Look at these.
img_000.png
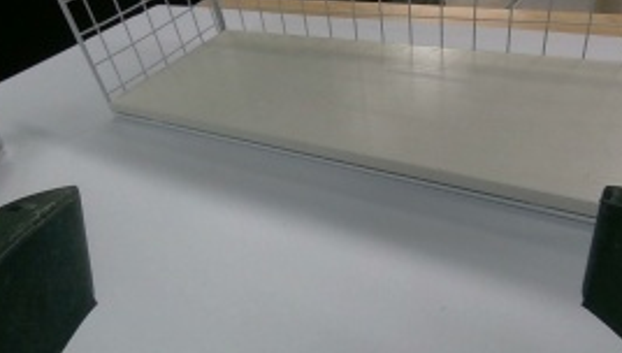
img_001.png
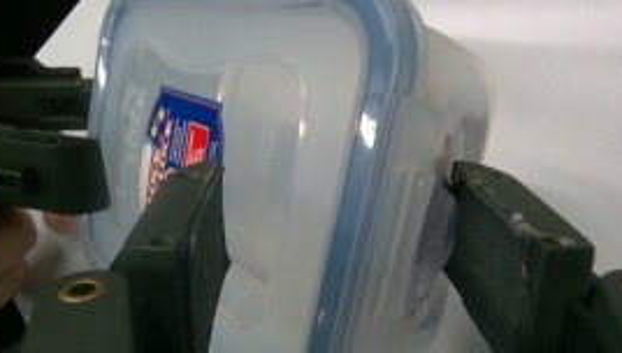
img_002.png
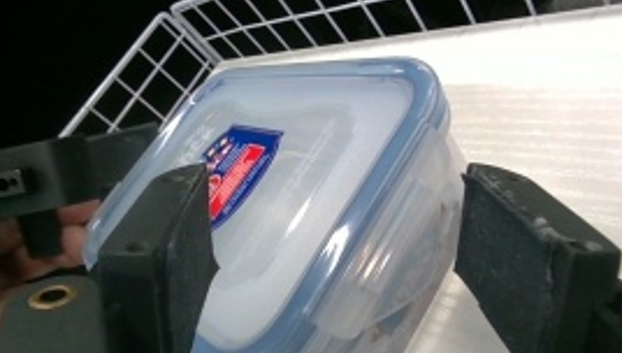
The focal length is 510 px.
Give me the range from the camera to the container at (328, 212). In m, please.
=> 0.123 m
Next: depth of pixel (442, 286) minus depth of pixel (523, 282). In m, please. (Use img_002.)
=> 0.066 m
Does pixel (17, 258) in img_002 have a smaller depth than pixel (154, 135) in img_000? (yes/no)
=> Yes
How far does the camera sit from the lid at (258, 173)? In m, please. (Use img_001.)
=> 0.102 m
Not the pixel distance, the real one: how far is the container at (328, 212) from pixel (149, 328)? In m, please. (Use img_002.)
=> 0.060 m
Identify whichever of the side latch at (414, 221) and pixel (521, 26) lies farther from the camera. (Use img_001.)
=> Pixel (521, 26)
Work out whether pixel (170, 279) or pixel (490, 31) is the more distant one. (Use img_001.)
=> Pixel (490, 31)
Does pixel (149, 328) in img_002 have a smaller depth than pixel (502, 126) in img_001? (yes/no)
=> Yes
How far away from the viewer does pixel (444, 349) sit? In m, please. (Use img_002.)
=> 0.133 m
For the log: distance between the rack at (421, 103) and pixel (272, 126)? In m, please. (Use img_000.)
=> 0.102 m
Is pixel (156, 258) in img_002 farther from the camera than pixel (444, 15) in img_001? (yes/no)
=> No
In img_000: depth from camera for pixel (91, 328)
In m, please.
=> 0.247 m
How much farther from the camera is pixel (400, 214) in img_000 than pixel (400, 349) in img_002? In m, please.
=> 0.136 m
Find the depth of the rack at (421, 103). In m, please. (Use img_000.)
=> 0.339 m
